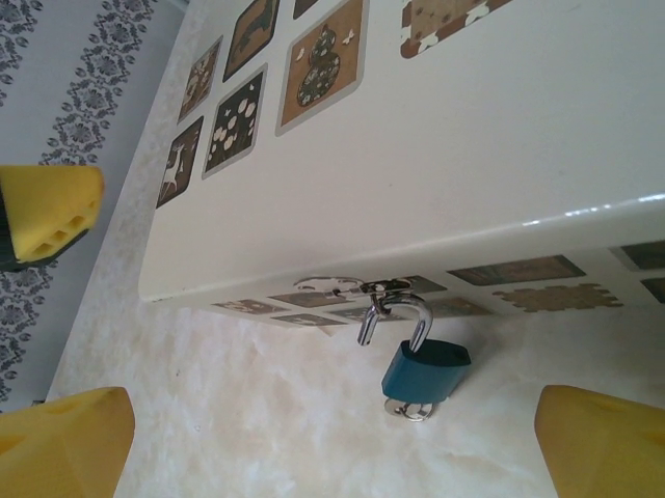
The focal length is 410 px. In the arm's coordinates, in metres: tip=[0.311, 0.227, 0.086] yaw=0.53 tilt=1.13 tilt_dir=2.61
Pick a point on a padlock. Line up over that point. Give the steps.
Padlock: pixel (421, 378)
Where the gripper would land: (492, 422)
Offset right in the picture ≈ -0.009 m
Offset up in the picture ≈ 0.014 m
Picture right, in the arm's axes = (cos(yaw), sin(yaw)) = (cos(0.53), sin(0.53)) = (0.863, 0.506)
Picture up, in the arm's axes = (-sin(yaw), cos(yaw)) = (-0.506, 0.863)
Move = offset right · picture right + offset up · picture up = -0.009 · (0.863, 0.506) + 0.014 · (-0.506, 0.863) = (-0.015, 0.008) m
New position = tip + move = (0.311, 0.227) + (-0.015, 0.008) = (0.296, 0.235) m
Length of the move = √((-0.015)² + 0.008²) = 0.017 m
Lined up before moving (within 0.02 m)? 0.017 < 0.02, so yes
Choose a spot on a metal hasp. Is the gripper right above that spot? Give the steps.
Metal hasp: pixel (381, 305)
Where the gripper would land: (492, 422)
Offset right in the picture ≈ -0.003 m
Offset up in the picture ≈ 0.031 m
Picture right, in the arm's axes = (cos(yaw), sin(yaw)) = (cos(0.53), sin(0.53)) = (0.863, 0.506)
Picture up, in the arm's axes = (-sin(yaw), cos(yaw)) = (-0.506, 0.863)
Move = offset right · picture right + offset up · picture up = -0.003 · (0.863, 0.506) + 0.031 · (-0.506, 0.863) = (-0.018, 0.025) m
New position = tip + move = (0.311, 0.227) + (-0.018, 0.025) = (0.293, 0.252) m
Length of the move = √((-0.018)² + 0.025²) = 0.031 m
Lined up (within 0.02 m)? 0.031 ≥ 0.02, so no
